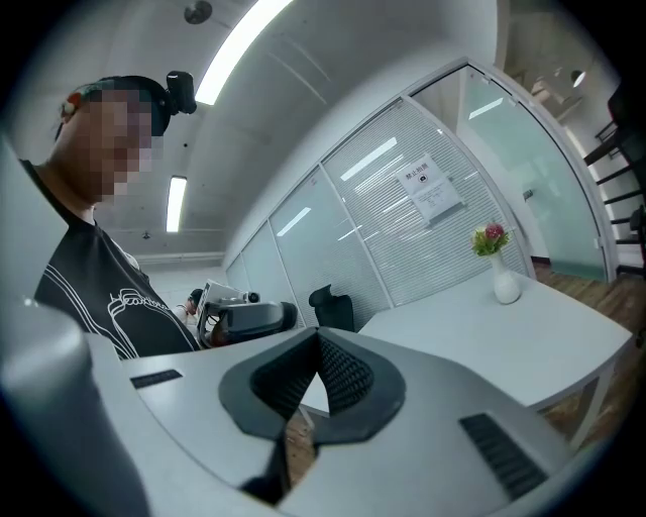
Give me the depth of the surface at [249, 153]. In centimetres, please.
221
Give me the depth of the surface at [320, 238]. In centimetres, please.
162
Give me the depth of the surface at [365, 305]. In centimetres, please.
135
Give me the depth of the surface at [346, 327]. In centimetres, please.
125
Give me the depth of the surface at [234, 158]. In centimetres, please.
215
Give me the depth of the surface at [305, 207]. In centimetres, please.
173
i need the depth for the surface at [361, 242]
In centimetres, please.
134
